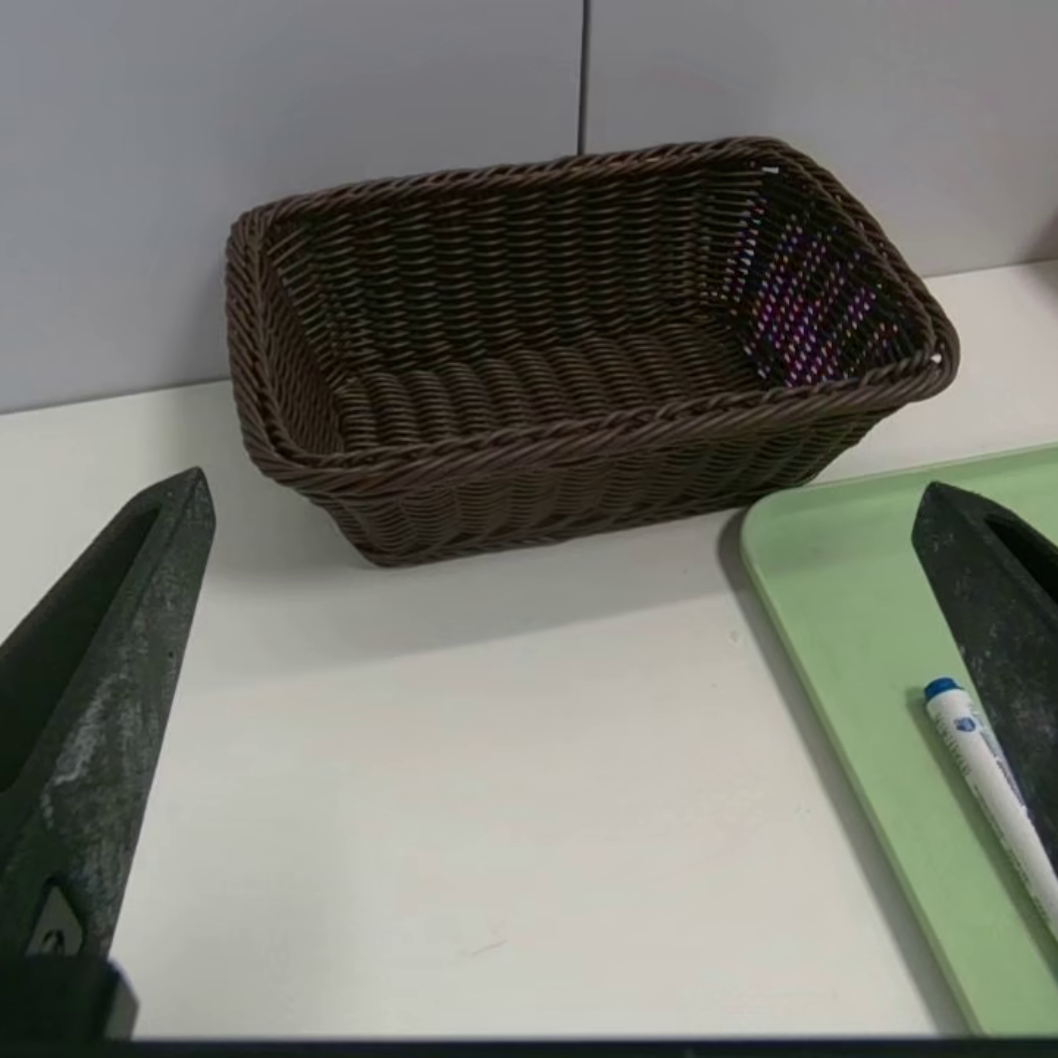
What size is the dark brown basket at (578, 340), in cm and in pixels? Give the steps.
Physical size ≈ 29.9 cm
Opposite edges: (234, 398), (926, 289)
Size in the image = √((926 - 234)² + (398 - 289)²) = 701 px
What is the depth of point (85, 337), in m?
0.509
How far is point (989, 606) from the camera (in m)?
0.108
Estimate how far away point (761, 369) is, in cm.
51.3
